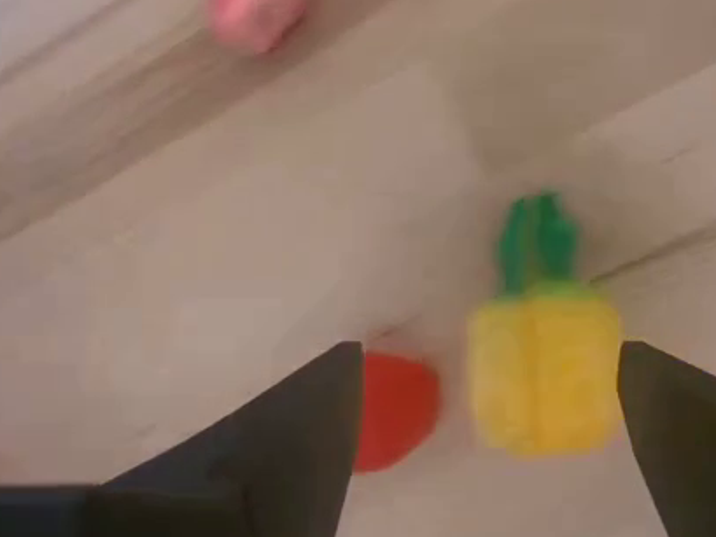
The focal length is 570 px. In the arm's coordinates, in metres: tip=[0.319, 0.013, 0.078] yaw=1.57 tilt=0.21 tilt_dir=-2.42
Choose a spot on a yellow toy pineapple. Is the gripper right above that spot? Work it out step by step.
Yellow toy pineapple: at (545, 329)
Going straight down, the gripper lands at: (509, 280)
Error right in the image ~ 0.011 m
Error up in the image ~ -0.011 m
Image right, in the arm's axes = (cos(yaw), sin(yaw)) = (cos(1.57), sin(1.57)) = (0.001, 1.000)
Image up, in the arm's axes = (-sin(yaw), cos(yaw)) = (-1.000, 0.001)
Move = error right * image right + error up * image up = 0.011 * (0.001, 1.000) + (-0.011) * (-1.000, 0.001) = (0.011, 0.011) m
Goal = tip + move = (0.319, 0.013) + (0.011, 0.011) = (0.330, 0.024) m
Length of the move = sqrt(0.011**2 + 0.011**2) = 0.016 m
Lined up (within 0.02 m)? 0.016 < 0.02, so yes
